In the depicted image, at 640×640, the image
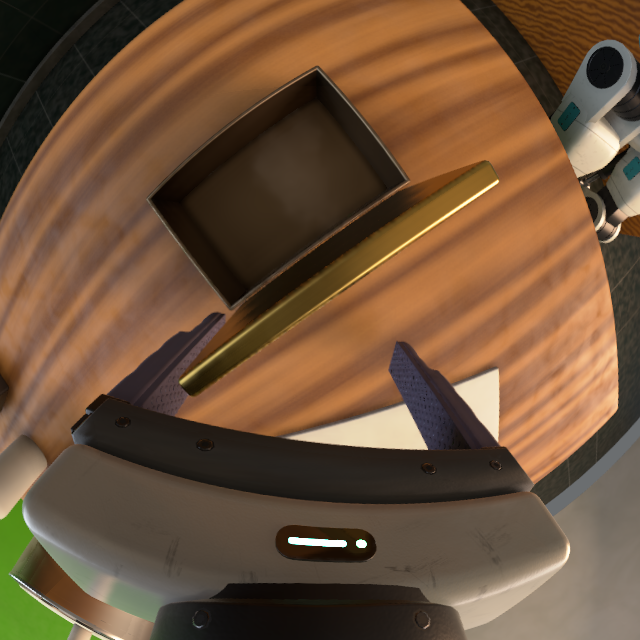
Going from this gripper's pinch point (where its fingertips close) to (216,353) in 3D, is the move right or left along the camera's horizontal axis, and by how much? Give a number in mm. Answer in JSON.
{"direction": "left", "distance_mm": 21}

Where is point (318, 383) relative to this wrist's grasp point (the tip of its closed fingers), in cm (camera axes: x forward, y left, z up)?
(3.0, -0.6, -3.5)

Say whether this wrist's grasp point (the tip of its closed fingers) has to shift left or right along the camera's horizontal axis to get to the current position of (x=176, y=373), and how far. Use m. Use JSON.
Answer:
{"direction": "left", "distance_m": 0.056}

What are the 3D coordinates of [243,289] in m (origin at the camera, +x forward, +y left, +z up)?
(0.206, 0.054, 0.022)

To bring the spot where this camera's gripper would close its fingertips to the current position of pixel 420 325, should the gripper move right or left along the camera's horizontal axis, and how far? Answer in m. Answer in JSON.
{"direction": "right", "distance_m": 0.086}

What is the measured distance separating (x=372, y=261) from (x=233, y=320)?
0.064 meters

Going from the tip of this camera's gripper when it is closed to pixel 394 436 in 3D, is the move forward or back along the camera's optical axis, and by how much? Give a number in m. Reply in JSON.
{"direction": "forward", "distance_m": 0.043}

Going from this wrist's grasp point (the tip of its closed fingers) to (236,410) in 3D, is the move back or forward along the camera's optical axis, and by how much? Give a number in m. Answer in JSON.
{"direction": "forward", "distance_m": 0.038}

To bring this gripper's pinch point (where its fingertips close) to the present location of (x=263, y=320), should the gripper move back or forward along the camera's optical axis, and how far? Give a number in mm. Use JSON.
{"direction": "back", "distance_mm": 133}

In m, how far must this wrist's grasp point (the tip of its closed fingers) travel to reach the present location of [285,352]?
0.030

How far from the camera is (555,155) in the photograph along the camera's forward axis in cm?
17.8

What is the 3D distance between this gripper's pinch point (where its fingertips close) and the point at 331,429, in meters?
0.089

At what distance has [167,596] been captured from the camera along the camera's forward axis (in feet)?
0.099

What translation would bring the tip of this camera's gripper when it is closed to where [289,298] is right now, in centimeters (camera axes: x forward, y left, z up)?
(-13.4, 0.0, 2.2)

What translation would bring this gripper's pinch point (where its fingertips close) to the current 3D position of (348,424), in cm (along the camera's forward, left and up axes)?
(3.7, -3.2, -7.3)

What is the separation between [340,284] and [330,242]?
58mm

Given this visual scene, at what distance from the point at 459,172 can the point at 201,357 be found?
92 millimetres

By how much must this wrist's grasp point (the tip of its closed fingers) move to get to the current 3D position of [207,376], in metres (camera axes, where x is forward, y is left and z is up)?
(-0.128, 0.025, 0.000)

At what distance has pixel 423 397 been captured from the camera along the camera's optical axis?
0.147 metres

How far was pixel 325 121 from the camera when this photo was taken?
0.174 meters
